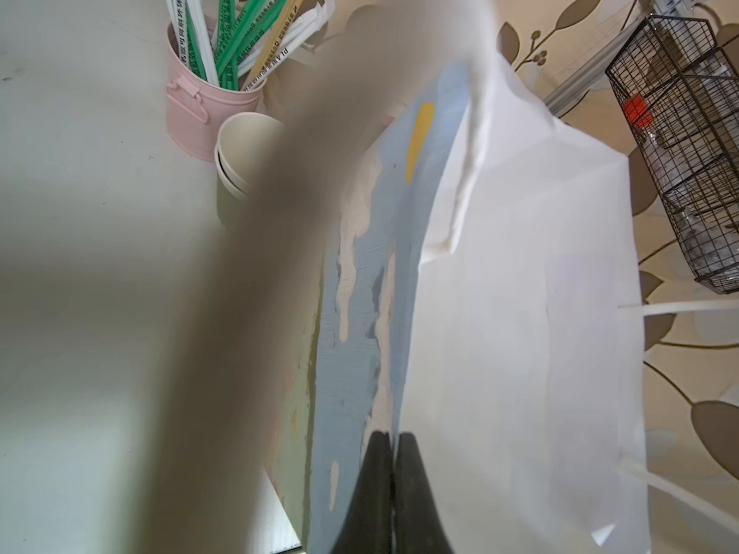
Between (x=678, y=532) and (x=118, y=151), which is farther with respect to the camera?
(x=678, y=532)

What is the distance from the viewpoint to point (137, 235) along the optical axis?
13.82 inches

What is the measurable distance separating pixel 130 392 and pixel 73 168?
0.22 metres

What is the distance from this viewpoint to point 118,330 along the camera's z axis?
0.32 metres

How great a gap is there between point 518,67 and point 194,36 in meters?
0.62

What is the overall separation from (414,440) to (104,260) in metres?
0.37

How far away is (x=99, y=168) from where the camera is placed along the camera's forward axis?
355 millimetres

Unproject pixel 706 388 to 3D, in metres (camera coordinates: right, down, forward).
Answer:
(0.509, 0.158, 0.423)

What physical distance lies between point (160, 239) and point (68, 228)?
72mm

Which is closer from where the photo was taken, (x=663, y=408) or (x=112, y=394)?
(x=112, y=394)

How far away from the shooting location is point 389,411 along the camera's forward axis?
96 millimetres

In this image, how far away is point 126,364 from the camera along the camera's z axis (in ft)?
1.02

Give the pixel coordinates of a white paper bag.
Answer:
[528,287]

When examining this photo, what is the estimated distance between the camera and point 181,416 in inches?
12.55

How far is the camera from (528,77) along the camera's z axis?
0.66m

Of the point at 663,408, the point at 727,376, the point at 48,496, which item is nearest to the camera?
the point at 48,496

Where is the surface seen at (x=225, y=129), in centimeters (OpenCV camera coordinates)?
(-13.2, -12.8, 30.1)

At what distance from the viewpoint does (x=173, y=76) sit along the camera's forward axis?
332 millimetres
